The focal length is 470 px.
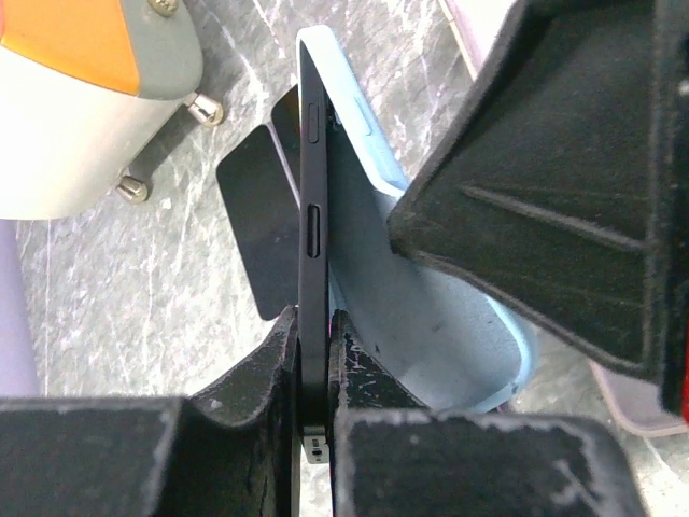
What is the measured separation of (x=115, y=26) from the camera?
1.069ft

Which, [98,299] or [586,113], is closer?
[586,113]

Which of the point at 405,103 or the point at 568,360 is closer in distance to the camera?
the point at 568,360

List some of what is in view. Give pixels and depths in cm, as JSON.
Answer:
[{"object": "dark phone", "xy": [312, 162], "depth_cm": 13.9}]

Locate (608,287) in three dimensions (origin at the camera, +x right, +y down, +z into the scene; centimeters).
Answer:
(4.7, 0.5, 8.2)

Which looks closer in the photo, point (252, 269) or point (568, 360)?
point (568, 360)

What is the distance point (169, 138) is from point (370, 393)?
0.439 meters

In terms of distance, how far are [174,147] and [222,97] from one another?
75 mm

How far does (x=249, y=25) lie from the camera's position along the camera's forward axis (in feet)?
1.322

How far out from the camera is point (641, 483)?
0.212 metres

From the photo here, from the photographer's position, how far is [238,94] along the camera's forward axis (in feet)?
1.320

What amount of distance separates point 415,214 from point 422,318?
0.037m

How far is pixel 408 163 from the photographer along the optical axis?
29.9 cm

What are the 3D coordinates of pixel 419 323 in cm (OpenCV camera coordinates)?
(2.4, 2.0, 14.6)

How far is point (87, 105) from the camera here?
305 millimetres

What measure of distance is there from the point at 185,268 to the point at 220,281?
5.0 centimetres

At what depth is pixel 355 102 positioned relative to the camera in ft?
0.480

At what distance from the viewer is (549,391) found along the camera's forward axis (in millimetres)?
239
